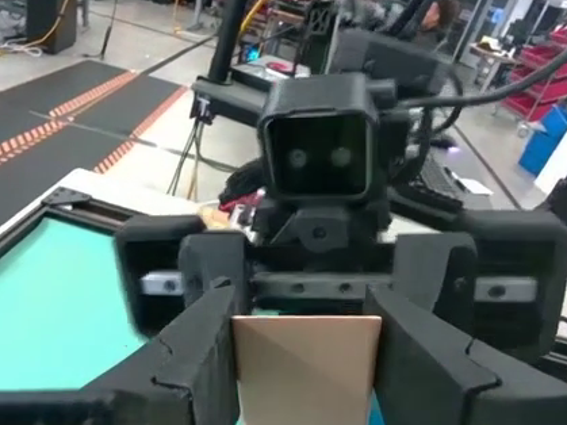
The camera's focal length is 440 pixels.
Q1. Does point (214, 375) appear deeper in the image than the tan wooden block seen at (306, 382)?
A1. Nope.

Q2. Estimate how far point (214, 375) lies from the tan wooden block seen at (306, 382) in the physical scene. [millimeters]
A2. 32 millimeters.

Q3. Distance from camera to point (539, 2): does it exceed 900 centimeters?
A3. Nope.

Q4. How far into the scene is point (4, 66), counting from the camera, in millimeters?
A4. 3181 millimeters.

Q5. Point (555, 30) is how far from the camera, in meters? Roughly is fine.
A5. 4.76 meters.

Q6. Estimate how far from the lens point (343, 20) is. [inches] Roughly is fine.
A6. 17 inches.

